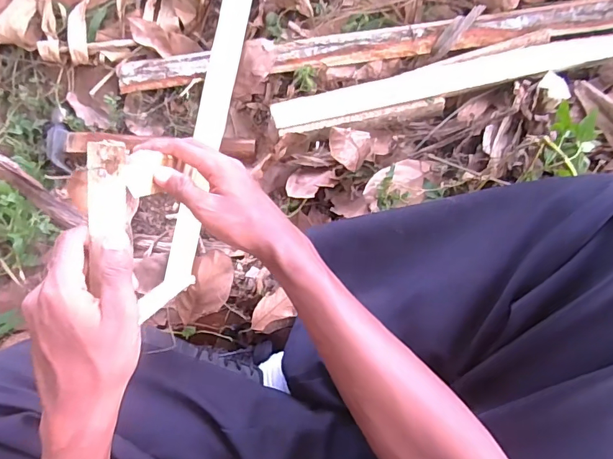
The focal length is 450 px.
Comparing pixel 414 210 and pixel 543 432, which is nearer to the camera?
pixel 543 432

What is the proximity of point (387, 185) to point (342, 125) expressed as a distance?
98mm

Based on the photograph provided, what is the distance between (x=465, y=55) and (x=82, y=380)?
21.01 inches

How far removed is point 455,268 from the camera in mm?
391

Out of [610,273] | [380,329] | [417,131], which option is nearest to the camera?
[610,273]

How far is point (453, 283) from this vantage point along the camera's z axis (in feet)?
1.27

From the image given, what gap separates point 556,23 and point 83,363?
61.6 cm

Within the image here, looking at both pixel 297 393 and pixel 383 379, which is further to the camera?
pixel 297 393

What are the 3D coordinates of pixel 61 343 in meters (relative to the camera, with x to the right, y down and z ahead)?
(-0.158, 0.073, 0.290)

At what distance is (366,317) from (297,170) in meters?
0.28

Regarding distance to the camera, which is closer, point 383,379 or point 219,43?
point 383,379

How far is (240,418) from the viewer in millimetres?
427

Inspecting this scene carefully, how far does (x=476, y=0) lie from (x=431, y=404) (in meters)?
0.51

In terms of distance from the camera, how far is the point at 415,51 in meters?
0.56

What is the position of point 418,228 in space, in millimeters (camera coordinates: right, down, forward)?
(111, -1, 445)

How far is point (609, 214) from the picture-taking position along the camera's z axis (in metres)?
0.30

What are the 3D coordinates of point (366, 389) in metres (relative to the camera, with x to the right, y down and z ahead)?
(0.044, 0.117, 0.328)

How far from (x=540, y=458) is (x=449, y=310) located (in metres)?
0.12

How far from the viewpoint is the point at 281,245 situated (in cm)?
36.5

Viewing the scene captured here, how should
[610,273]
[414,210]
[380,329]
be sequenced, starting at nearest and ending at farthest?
[610,273]
[380,329]
[414,210]

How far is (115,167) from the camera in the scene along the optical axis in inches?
12.59

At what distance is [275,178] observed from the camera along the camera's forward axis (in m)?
0.58

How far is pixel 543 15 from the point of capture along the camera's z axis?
0.55 metres
